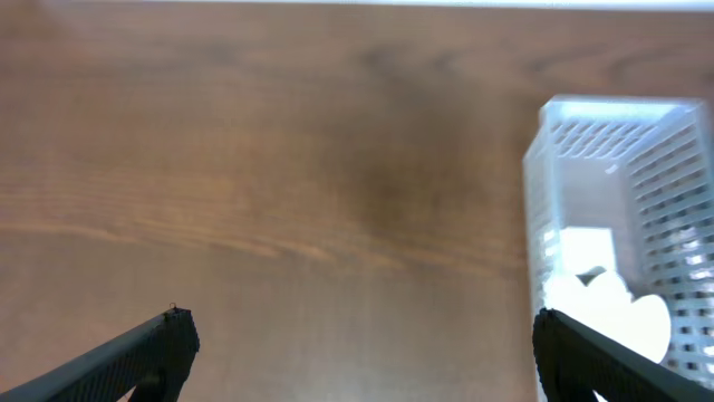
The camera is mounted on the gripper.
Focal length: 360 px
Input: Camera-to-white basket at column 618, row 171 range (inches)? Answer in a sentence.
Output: The distance from the camera to the white basket comes out to 15.2 inches.
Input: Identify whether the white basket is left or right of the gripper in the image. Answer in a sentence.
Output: Horizontally, the white basket is offset from the gripper to the right.
